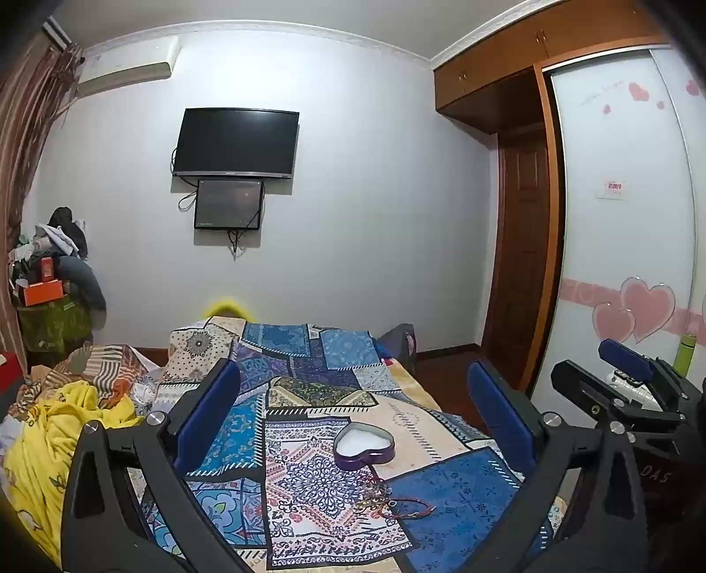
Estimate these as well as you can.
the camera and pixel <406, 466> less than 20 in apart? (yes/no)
Yes.

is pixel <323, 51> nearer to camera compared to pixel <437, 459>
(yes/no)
No.

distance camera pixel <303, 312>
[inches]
Estimated at 66.4 in.

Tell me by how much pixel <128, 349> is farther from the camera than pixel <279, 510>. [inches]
By about 22.5 in.

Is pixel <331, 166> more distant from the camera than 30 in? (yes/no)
Yes.

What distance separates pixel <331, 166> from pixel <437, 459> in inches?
My estimate is 63.6 in.

